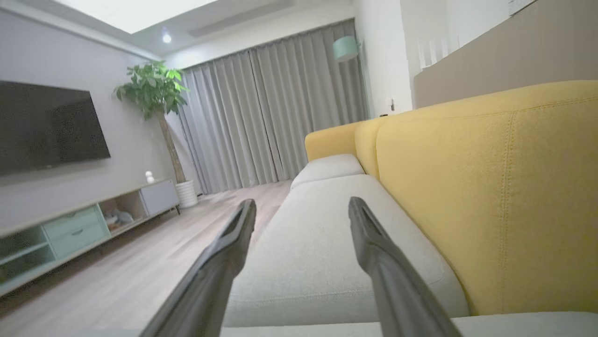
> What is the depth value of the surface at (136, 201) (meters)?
2.40 m
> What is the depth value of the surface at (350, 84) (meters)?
3.30 m
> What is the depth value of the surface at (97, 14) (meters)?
2.18 m
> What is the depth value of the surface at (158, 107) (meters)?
2.95 m
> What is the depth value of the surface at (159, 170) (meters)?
3.07 m
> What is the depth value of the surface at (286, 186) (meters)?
3.28 m
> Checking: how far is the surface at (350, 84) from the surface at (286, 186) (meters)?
1.71 m
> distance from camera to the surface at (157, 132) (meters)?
3.16 m
